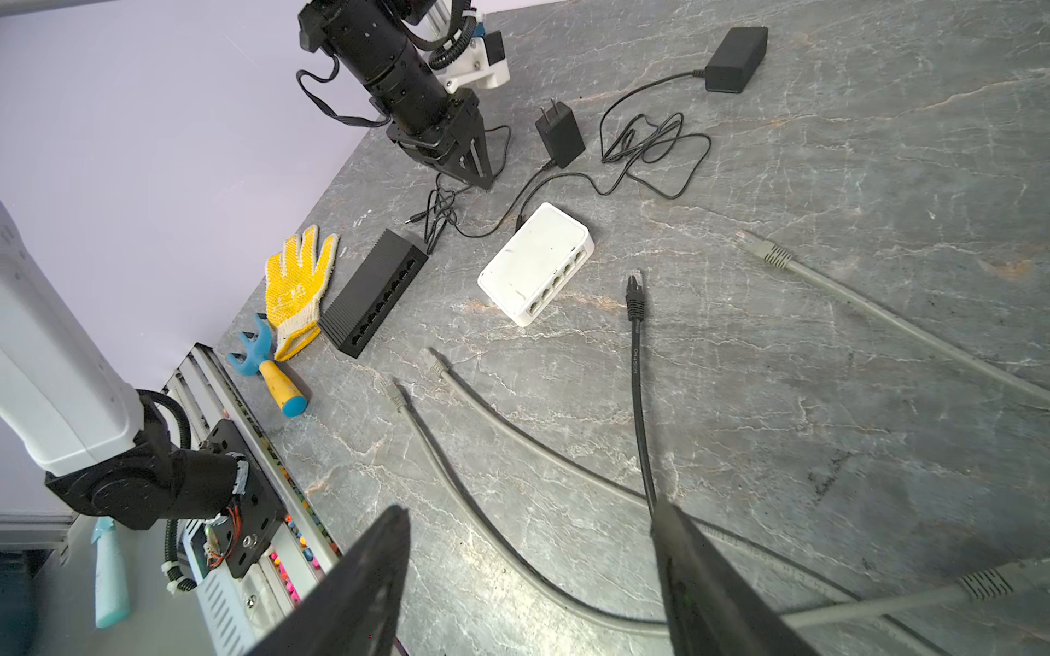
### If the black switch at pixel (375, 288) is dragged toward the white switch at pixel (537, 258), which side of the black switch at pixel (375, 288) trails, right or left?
Left.

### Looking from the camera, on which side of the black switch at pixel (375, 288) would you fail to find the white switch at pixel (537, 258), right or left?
Left.

